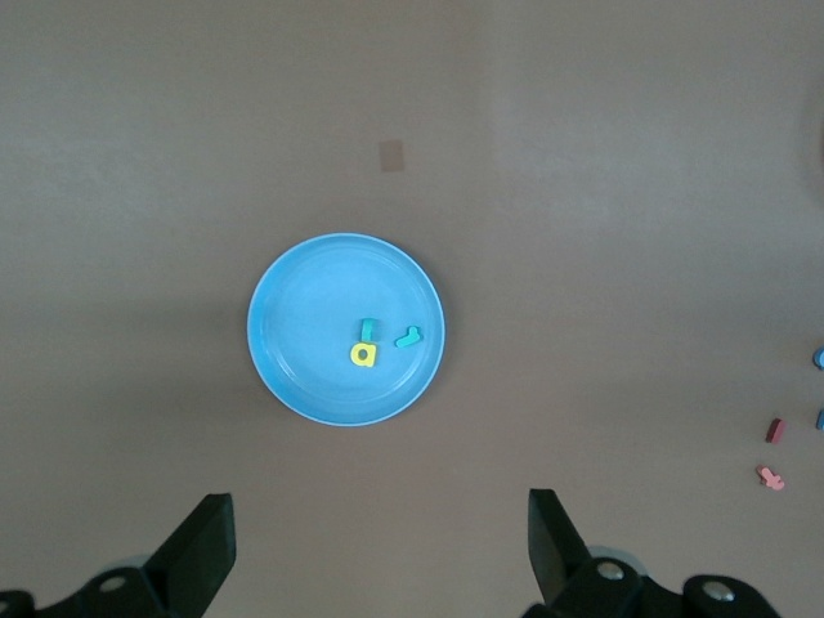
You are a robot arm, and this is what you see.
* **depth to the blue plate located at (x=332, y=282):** 51 centimetres
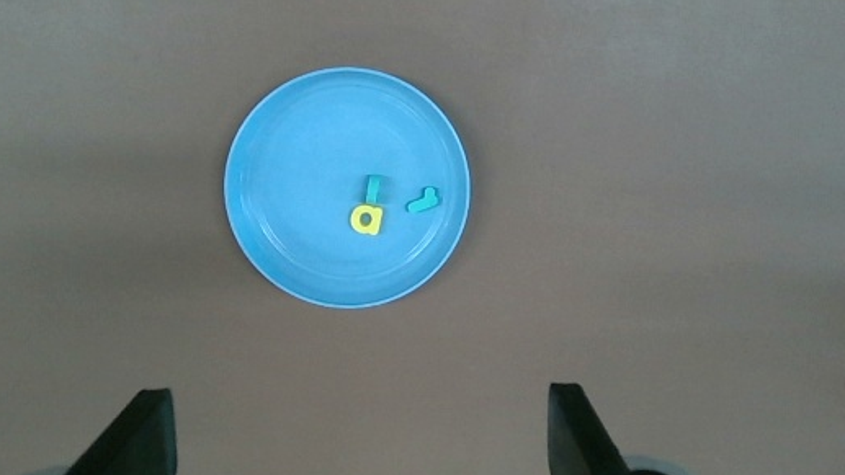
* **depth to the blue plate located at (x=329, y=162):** 53 centimetres
